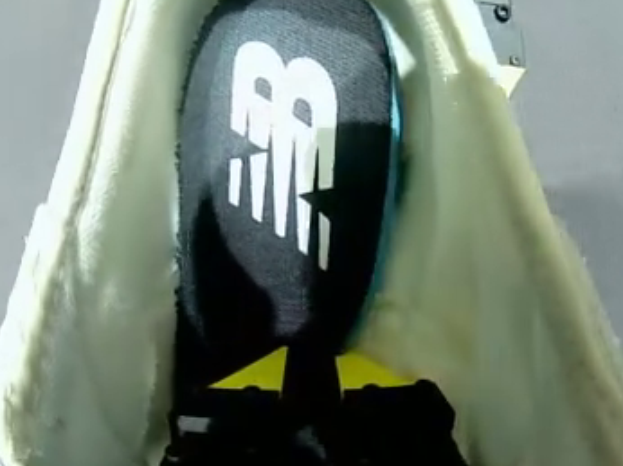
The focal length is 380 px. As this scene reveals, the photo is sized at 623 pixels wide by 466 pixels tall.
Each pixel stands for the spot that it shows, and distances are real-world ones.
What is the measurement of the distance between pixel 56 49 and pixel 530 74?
234 mm

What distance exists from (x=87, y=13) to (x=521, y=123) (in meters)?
0.219

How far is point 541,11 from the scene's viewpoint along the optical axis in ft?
0.412

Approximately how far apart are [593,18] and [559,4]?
0.020 m

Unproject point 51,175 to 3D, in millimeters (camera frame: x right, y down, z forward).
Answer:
(-128, -26, 154)

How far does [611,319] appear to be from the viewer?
12.1 centimetres

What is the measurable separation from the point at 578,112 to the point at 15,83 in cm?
29.0

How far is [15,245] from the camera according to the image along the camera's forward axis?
0.516 ft

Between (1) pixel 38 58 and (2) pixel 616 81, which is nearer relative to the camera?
(2) pixel 616 81

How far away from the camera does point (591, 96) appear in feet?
0.404

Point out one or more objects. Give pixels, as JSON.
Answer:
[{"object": "white logo", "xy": [276, 157]}]

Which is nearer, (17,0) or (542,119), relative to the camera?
(542,119)

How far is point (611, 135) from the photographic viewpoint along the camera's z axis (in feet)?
0.400

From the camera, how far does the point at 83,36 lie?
15.4cm

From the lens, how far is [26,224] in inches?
6.15

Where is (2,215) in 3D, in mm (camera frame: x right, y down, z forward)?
(-169, -7, 159)

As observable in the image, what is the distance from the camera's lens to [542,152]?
12.6 cm
